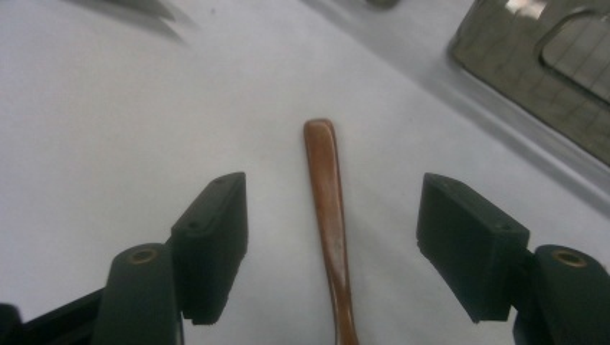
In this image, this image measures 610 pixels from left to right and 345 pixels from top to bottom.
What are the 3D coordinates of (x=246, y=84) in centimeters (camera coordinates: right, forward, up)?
(-3.3, 17.6, 5.0)

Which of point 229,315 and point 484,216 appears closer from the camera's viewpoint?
point 484,216

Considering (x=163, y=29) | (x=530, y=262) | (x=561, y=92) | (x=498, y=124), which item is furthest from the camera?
(x=163, y=29)

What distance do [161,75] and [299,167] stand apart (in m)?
0.098

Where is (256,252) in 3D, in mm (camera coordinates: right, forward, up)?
(-24, 156, -39)

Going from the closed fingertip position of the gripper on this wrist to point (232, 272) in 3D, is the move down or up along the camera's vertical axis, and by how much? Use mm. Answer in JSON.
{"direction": "down", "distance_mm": 19}

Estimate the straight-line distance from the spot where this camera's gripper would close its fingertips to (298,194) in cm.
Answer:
5.0

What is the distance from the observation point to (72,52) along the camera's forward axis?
18.7 centimetres

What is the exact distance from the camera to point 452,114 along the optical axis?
16.5cm

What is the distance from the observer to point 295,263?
153 mm

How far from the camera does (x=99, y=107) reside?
178 mm

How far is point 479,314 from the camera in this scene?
0.073 meters

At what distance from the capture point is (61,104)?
0.180 meters

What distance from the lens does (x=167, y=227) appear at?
16.1 centimetres

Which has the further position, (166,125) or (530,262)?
(166,125)

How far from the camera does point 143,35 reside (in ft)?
0.614

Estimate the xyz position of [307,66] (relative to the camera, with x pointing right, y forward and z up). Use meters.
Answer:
(0.001, 0.176, 0.060)

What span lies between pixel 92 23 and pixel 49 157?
0.086m

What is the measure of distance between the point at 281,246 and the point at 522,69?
0.459 ft

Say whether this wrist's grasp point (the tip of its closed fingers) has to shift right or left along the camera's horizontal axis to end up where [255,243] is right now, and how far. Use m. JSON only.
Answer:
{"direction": "left", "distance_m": 0.033}

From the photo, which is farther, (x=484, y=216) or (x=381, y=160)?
(x=381, y=160)

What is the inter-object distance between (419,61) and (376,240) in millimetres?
101

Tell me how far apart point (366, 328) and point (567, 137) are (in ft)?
0.447

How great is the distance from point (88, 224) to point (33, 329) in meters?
0.124

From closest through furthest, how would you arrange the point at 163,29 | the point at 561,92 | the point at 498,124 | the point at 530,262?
the point at 530,262 → the point at 561,92 → the point at 498,124 → the point at 163,29

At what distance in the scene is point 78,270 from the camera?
15.9 centimetres

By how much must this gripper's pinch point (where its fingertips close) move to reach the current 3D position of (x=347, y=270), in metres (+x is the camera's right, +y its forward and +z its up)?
(0.012, 0.038, -0.041)
